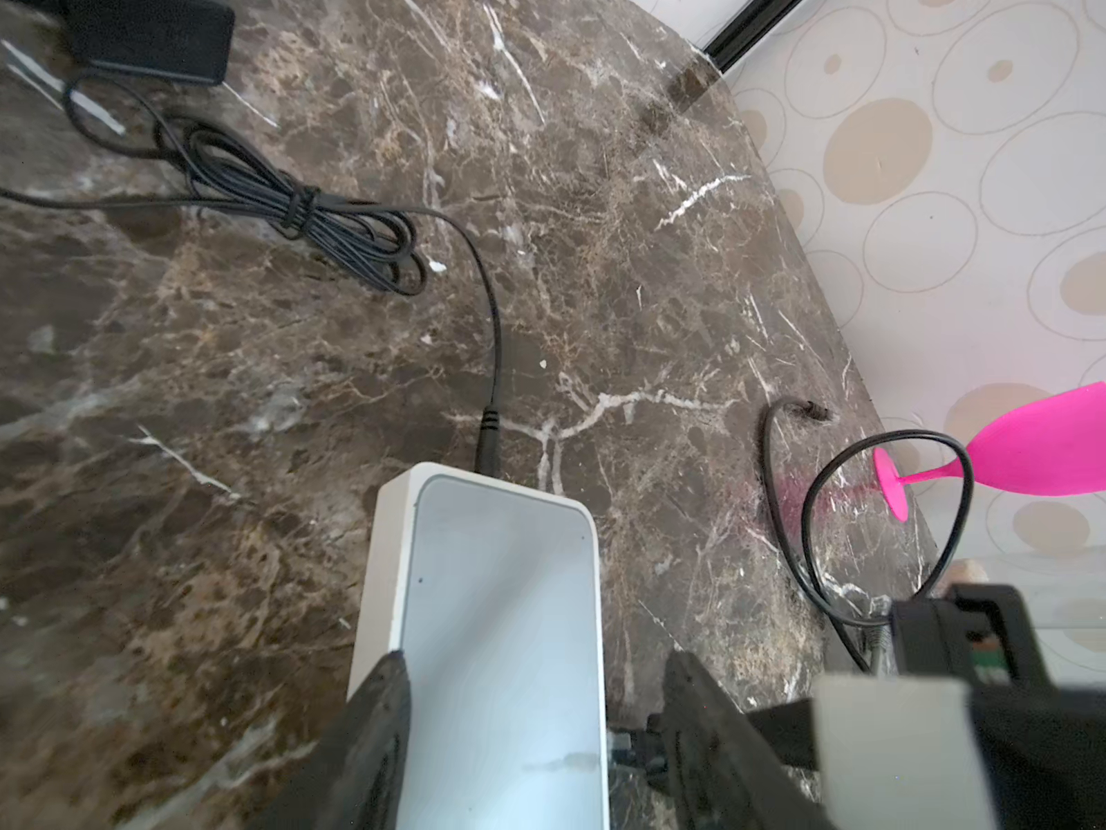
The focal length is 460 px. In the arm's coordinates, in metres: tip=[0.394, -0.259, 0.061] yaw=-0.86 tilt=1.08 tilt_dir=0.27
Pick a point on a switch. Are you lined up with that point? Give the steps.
Switch: pixel (496, 611)
Where the gripper would land if it went straight down: (462, 681)
Offset right in the picture ≈ 0.009 m
Offset up in the picture ≈ 0.016 m
Picture right, in the arm's axes = (cos(yaw), sin(yaw)) = (cos(-0.86), sin(-0.86)) = (0.652, -0.758)
Picture up, in the arm's axes = (-sin(yaw), cos(yaw)) = (0.758, 0.652)
Move = offset right × picture right + offset up × picture up = 0.009 × (0.652, -0.758) + 0.016 × (0.758, 0.652) = (0.018, 0.004) m
New position = tip + move = (0.394, -0.259) + (0.018, 0.004) = (0.412, -0.255) m
Length of the move = √(0.018² + 0.004²) = 0.018 m
Lined up (within 0.02 m)? 0.018 < 0.02, so yes
